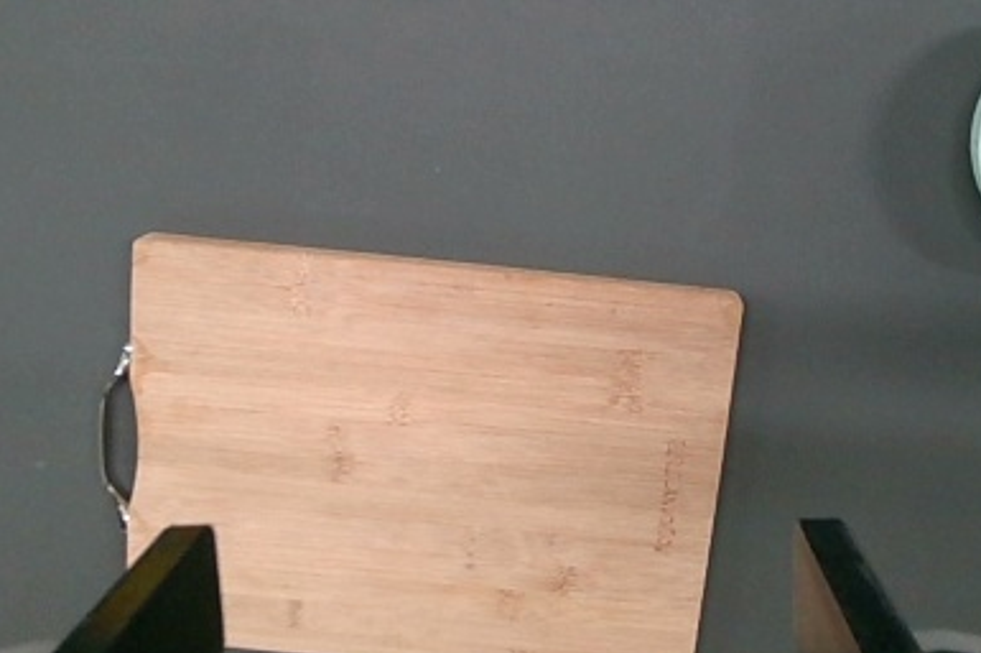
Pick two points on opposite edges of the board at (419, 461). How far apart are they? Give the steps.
Physical size ≈ 32.6 cm
Opposite edges: (138, 434), (717, 491)
Size in the image = √((717 - 138)² + (491 - 434)²) = 582 px
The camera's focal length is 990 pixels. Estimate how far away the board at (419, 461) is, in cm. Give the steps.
Depth = focal length × physical size / size in the image = 990 × 32.6 / 582 = 55.5 cm
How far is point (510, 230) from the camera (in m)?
0.542
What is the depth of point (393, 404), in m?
0.546
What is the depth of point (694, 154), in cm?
53.6
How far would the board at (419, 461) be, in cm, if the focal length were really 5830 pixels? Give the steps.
Depth = focal length × physical size / size in the image = 5830 × 32.6 / 582 = 326.6 cm
